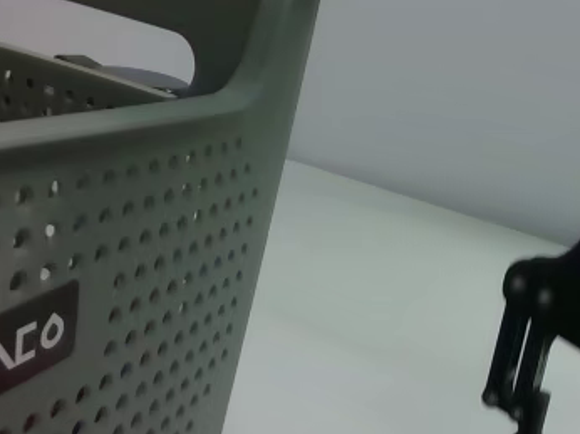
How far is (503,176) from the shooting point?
863 millimetres

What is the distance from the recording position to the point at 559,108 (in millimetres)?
833

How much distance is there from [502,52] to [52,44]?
37.1 cm

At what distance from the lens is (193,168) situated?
29.6cm

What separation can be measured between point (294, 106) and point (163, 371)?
0.333 ft

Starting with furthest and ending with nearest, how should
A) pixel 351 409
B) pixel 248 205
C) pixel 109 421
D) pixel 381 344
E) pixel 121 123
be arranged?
pixel 381 344, pixel 351 409, pixel 248 205, pixel 109 421, pixel 121 123

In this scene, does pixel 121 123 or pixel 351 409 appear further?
pixel 351 409

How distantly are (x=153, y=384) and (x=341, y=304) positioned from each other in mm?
294

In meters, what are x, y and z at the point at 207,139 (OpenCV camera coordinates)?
(-0.024, -0.022, 0.298)

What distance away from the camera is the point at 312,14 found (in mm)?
344

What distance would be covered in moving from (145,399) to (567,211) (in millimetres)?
610

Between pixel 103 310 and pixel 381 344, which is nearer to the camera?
pixel 103 310

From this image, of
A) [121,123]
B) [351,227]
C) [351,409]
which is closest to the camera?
[121,123]

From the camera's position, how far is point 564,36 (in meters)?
0.82

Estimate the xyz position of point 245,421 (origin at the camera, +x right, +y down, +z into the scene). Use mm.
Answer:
(-19, 89, 443)

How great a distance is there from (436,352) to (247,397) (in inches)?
5.35

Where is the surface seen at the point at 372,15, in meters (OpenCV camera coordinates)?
(0.070, -0.170, 0.869)

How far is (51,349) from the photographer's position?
256 mm

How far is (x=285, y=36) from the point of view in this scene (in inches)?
12.43

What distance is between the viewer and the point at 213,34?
15.88 inches

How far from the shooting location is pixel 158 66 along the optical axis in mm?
760

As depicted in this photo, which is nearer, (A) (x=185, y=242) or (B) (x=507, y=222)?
(A) (x=185, y=242)
